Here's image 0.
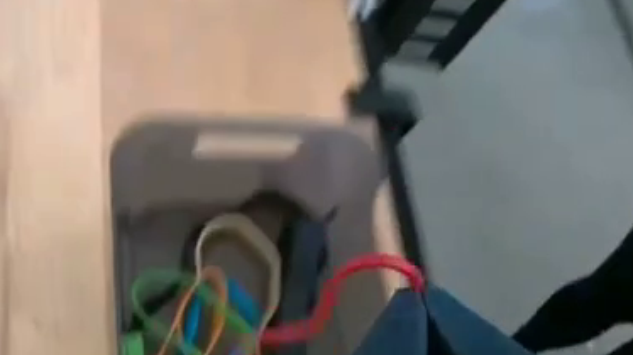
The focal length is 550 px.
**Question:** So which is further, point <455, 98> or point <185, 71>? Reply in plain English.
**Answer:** I think point <455, 98>.

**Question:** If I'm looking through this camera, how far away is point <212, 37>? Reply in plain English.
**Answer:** Somewhere near 0.393 m.

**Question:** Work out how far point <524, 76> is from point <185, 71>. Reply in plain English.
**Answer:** Roughly 1.589 m.

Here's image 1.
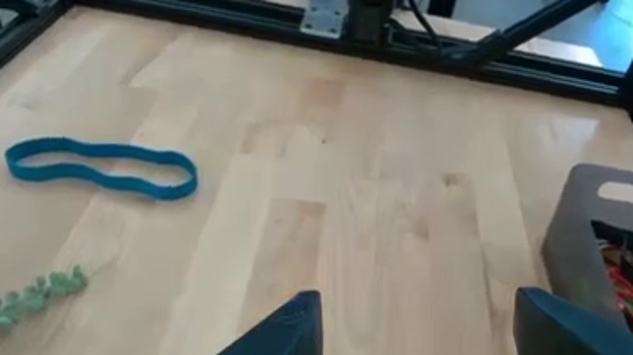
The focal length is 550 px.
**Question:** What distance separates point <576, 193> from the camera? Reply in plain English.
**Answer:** That's 0.424 m.

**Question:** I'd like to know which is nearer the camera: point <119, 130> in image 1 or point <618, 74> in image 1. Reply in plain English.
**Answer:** The closer one is point <119, 130> in image 1.

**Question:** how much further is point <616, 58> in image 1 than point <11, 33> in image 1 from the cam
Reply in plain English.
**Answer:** 0.166 m farther.

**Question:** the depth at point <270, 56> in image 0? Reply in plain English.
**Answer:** Looks like 0.402 m.

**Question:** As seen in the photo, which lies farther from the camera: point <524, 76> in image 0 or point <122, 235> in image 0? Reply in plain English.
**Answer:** Point <524, 76> in image 0.

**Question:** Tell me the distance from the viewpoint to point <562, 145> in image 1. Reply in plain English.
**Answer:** I'd estimate 0.612 m.

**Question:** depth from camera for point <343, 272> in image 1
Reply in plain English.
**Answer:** Close to 0.431 m.

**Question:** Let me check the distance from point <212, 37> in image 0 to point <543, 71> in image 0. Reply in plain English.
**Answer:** It comes to 1.648 m.

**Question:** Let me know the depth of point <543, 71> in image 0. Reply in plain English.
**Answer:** Looks like 1.792 m.

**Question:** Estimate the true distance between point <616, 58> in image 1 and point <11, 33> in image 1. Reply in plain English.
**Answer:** 0.786 m

